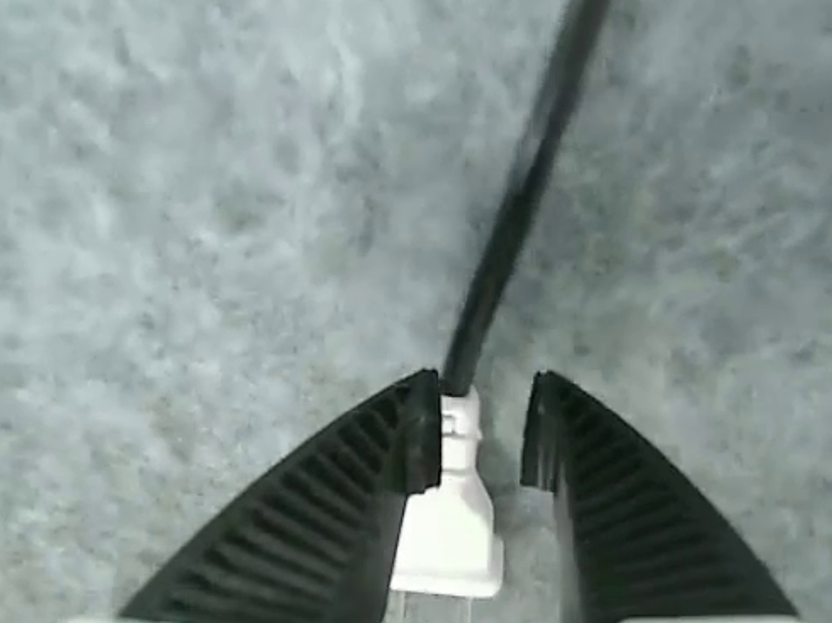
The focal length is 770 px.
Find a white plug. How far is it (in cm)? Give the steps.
Position in the image: (445, 530)
Opposite edges: (445, 594), (465, 398)
Size in the image = sqrt((465 - 445)^2 + (594 - 398)^2) = 197 px
True size ≈ 3.5 cm
Distance from the camera = focal length * true size / size in the image = 770 * 3.5 / 197 = 13.7 cm
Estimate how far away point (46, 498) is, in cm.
15.4
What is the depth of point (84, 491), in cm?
15.3
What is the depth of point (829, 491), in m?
0.149
